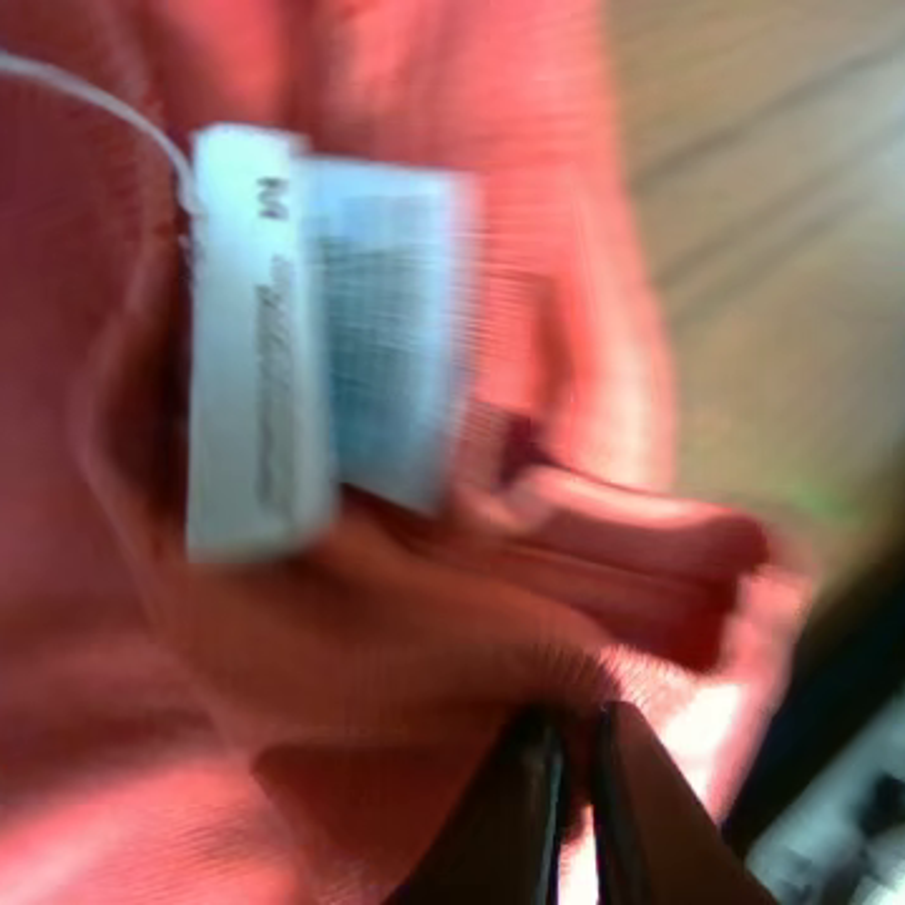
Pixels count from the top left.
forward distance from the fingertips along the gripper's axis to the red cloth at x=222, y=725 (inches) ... 1.0
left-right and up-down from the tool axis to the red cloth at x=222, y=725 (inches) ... 2.2 to the left, then 0.9 down
